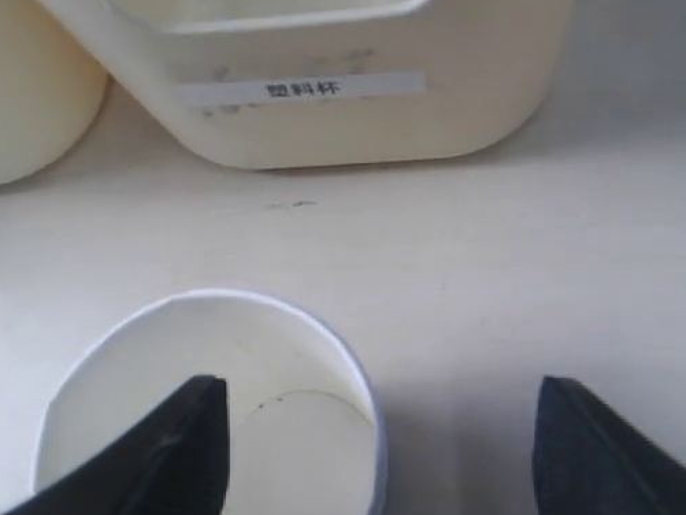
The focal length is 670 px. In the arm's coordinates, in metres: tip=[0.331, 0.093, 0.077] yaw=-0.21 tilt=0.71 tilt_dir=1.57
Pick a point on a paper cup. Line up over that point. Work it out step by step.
Paper cup: at (300, 471)
Where the gripper would land: (433, 448)
Error right in the image ≈ -0.042 m
Error up in the image ≈ -0.007 m
Image right, in the arm's axes = (cos(yaw), sin(yaw)) = (cos(-0.21), sin(-0.21)) = (0.978, -0.208)
Image up, in the arm's axes = (-sin(yaw), cos(yaw)) = (0.208, 0.978)
Move = error right · image right + error up · image up = -0.042 · (0.978, -0.208) + (-0.007) · (0.208, 0.978) = (-0.043, 0.002) m
Target = tip + move = (0.331, 0.093) + (-0.043, 0.002) = (0.288, 0.095) m
Length of the move = √((-0.043)² + 0.002²) = 0.043 m
Lined up before moving (within 0.02 m)? 0.043 ≥ 0.02, so no
